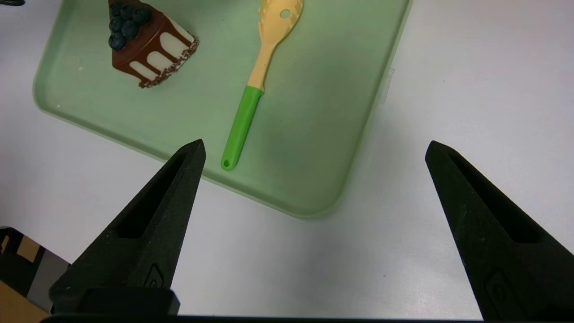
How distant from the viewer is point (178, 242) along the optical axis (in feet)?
0.31

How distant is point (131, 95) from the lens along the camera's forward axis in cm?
30.9

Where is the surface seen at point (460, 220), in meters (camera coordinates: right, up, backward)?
(0.052, -0.017, -0.088)

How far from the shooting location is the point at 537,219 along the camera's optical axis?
199 millimetres

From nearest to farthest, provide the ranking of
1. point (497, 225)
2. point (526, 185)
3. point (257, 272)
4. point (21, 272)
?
1. point (497, 225)
2. point (526, 185)
3. point (257, 272)
4. point (21, 272)

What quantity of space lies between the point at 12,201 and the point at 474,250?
0.47 m

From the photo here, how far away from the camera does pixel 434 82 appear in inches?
8.96

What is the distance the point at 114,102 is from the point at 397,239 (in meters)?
0.32

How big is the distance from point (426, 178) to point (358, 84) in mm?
93

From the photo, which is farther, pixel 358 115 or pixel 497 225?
pixel 358 115

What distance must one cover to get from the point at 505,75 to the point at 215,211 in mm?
260

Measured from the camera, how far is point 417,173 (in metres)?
0.22

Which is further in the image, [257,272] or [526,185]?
[257,272]

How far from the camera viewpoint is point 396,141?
23.1 cm

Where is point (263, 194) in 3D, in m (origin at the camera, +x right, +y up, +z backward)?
(-0.023, -0.028, -0.256)

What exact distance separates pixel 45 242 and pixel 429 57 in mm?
432

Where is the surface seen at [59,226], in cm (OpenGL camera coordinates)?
(-25.5, -7.0, -32.0)

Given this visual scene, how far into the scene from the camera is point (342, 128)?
0.796ft

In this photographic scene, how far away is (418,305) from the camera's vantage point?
214 mm

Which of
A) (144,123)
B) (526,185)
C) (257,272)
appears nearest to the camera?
(526,185)

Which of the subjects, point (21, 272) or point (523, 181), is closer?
point (523, 181)

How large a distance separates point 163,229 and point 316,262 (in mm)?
177

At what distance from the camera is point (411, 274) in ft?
0.71
